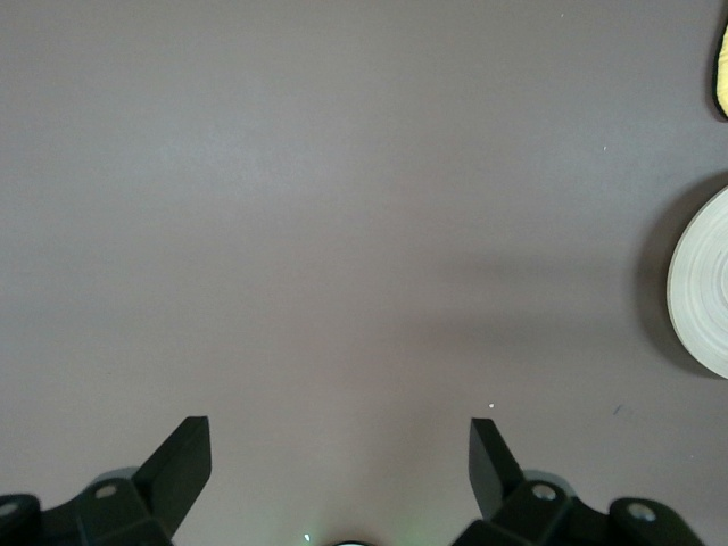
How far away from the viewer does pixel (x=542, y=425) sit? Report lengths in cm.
66.0 cm.

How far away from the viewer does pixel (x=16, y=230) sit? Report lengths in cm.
63.0 cm.

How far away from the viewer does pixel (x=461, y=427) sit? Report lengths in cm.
66.4 cm.

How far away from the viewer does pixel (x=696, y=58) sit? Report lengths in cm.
57.0 cm.

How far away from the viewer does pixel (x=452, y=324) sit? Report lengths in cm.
63.7 cm.

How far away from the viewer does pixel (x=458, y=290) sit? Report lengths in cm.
62.8 cm.

